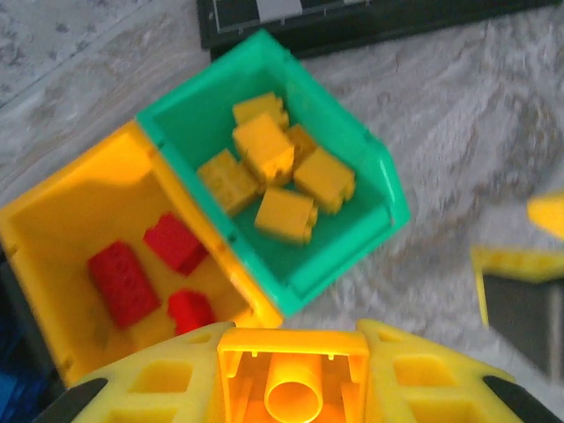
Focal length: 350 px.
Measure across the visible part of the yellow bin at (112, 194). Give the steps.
True size ~ 12.3 cm
Opposite edges: (42, 334), (208, 220)
Size in pixels = sqrt((208 - 42)**2 + (334 - 220)**2) = 201 px
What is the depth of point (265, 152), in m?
0.258
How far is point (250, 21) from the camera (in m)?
0.320
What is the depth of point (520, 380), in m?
0.249
